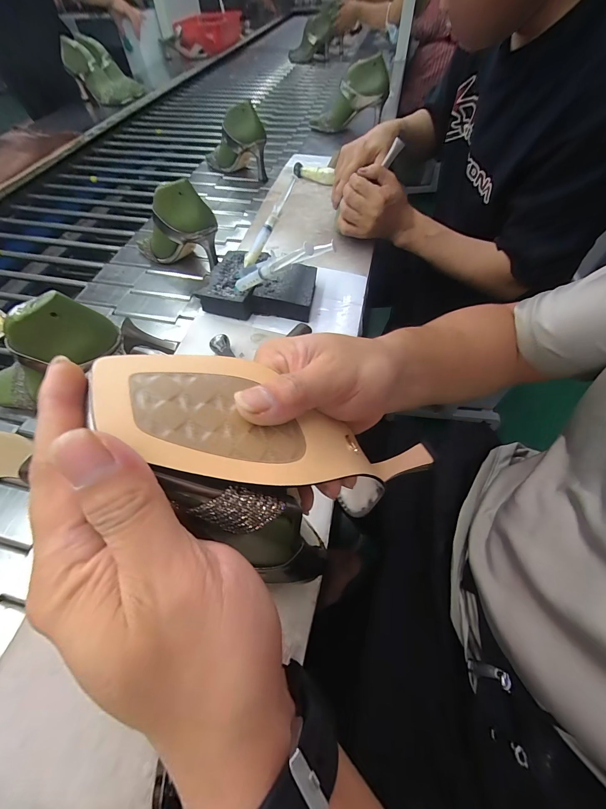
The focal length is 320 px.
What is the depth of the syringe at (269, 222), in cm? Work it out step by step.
Endpoints: (294, 174), (245, 267)
Physical size: about 16.4 cm
Size in pixels = sqrt((294 - 245)^2 + (267 - 174)^2) = 105 px
Distance = focal length * physical size / size in pixels = 320 * 16.4 / 105 = 50.0 cm
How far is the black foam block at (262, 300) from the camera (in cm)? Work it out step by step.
Endpoints: (195, 294), (309, 317)
Physical size: about 18.3 cm
Size in pixels = sqrt((309 - 195)^2 + (317 - 294)^2) = 116 px
Distance = focal length * physical size / size in pixels = 320 * 18.3 / 116 = 50.5 cm
